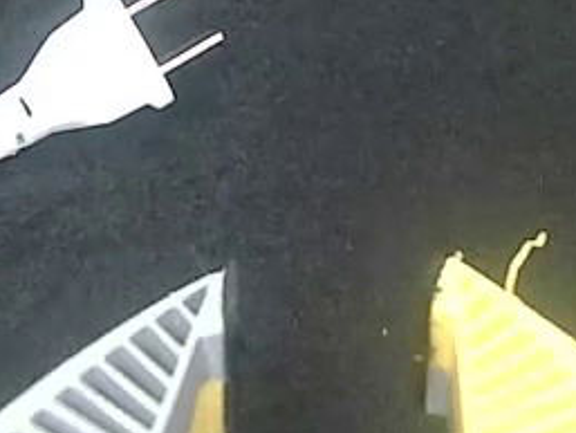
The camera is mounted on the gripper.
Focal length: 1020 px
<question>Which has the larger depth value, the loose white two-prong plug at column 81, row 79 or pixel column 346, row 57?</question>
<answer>Pixel column 346, row 57.</answer>
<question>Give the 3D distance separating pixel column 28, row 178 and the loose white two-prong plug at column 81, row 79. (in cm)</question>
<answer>2.1 cm.</answer>
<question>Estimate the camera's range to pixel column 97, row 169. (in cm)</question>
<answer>19.0 cm.</answer>
